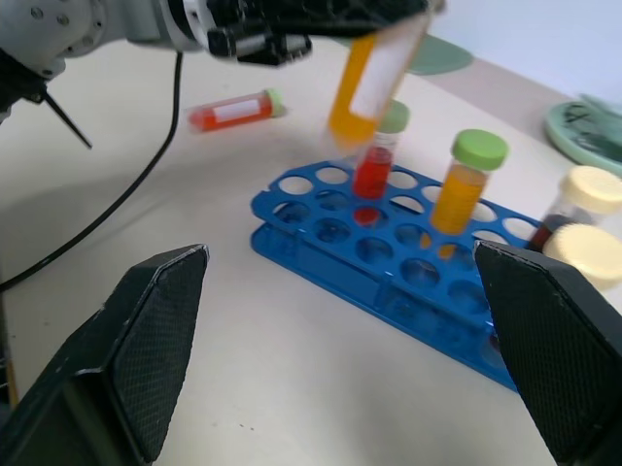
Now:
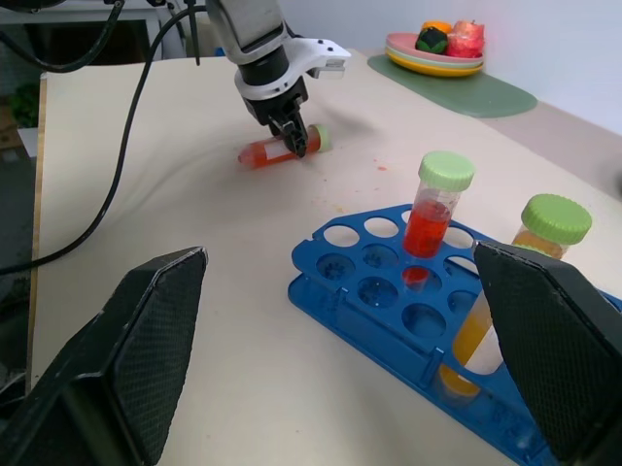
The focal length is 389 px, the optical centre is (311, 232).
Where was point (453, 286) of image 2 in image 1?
[399, 221]
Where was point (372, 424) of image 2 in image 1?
[335, 345]
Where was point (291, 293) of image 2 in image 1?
[253, 242]
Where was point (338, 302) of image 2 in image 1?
[297, 242]
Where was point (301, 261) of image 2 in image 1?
[260, 210]
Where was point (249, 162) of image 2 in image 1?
[200, 125]
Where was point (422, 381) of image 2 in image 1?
[376, 304]
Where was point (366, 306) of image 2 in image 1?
[323, 243]
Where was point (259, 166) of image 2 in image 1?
[210, 129]
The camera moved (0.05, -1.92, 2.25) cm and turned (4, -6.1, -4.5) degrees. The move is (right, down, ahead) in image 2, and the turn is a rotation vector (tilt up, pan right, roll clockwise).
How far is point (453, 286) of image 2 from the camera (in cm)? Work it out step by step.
Same point in image 1: (399, 221)
Lens distortion: small
With the camera's turn undone = (399, 221) rotated by (-4, 6.1, 4.5) degrees = (443, 257)
Shift in y = 257 − 286 = -29 px
Pixels from centre = 257 − 232 = 25 px
Depth = (focal length × move down − pixels from centre × move ahead) / shift = (389 × (-1.92) − 25 × 2.25) / (-29) = (-746.88 − 56.25) / (-29) = -803.13 / (-29) = 27.7 cm
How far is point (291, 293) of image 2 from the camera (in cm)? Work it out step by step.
Same point in image 1: (253, 242)
Lens distortion: small
With the camera's turn undone = (253, 242) rotated by (-4, 6.1, 4.5) degrees = (293, 266)
Shift in y = 266 − 293 = -27 px
Pixels from centre = 266 − 232 = 34 px
Depth = (focal length × move down − pixels from centre × move ahead) / shift = (389 × (-1.92) − 34 × 2.25) / (-27) = (-746.88 − 76.5) / (-27) = -823.38 / (-27) = 30.5 cm
